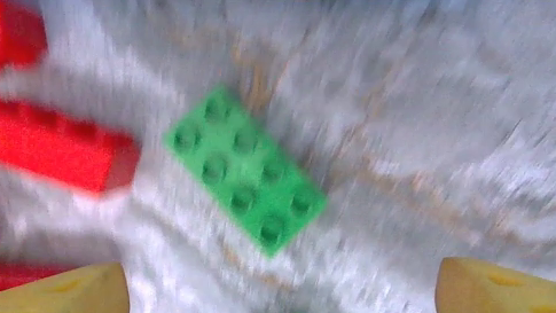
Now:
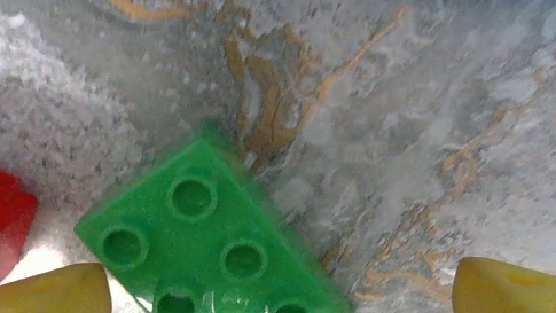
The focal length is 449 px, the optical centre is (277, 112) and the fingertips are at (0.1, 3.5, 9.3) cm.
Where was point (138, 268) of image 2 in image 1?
[192, 154]
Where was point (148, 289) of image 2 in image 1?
[198, 166]
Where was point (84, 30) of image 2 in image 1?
[160, 55]
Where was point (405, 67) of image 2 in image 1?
[328, 48]
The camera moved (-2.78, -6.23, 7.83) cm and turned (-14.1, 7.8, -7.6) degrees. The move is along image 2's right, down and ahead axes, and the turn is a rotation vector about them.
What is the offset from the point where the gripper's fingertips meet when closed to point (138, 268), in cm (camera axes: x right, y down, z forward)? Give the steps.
In image 1: (192, 154)
Lens distortion: small
With the camera's turn undone = (192, 154) rotated by (14.1, -7.8, 7.6) degrees = (128, 26)
Disparity in y = 26 - 268 = -242 px
Pixels from centre = 26 - 112 = -86 px
Depth = (focal length * move down - pixels from centre * move ahead) / disparity = (449 * (-6.23) - (-86) * 7.83) / (-242) = (-2797.27 - (-673.38)) / (-242) = -2123.89 / (-242) = 8.8 cm
Right of the camera = (x - centre x) * depth / focal length = (138 - 277) * 8.8 / 449 = -2.7 cm
Down from the camera = (y - centre y) * depth / focal length = (268 - 112) * 8.8 / 449 = 3.1 cm
From the fingertips = (right, down, depth) - fingertips = (-2.7, 3.1, 8.8) - (0.1, 3.5, 9.3) = (-2.8, -0.4, -0.5) cm
Between the fingers? maybe
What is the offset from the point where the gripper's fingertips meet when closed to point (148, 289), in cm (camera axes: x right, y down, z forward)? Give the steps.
In image 1: (198, 166)
Lens distortion: small
With the camera's turn undone = (198, 166) rotated by (14.1, -7.8, 7.6) degrees = (133, 39)
Disparity in y = 39 - 289 = -250 px
Pixels from centre = 39 - 112 = -73 px
Depth = (focal length * move down - pixels from centre * move ahead) / disparity = (449 * (-6.23) - (-73) * 7.83) / (-250) = (-2797.27 - (-571.59)) / (-250) = -2225.68 / (-250) = 8.9 cm
Right of the camera = (x - centre x) * depth / focal length = (148 - 277) * 8.9 / 449 = -2.6 cm
Down from the camera = (y - centre y) * depth / focal length = (289 - 112) * 8.9 / 449 = 3.5 cm
From the fingertips = (right, down, depth) - fingertips = (-2.6, 3.5, 8.9) - (0.1, 3.5, 9.3) = (-2.7, 0.0, -0.4) cm
Between the fingers? maybe
